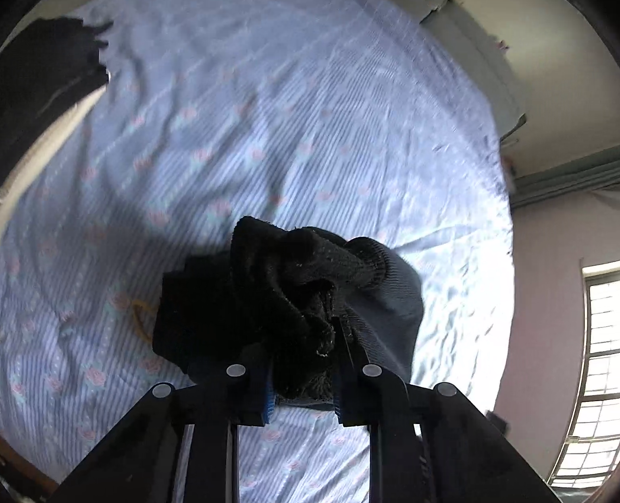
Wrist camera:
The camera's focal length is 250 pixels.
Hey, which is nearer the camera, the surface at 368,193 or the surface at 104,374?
The surface at 104,374
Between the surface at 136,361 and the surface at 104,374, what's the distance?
Approx. 43 mm
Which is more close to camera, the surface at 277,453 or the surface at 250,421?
The surface at 250,421
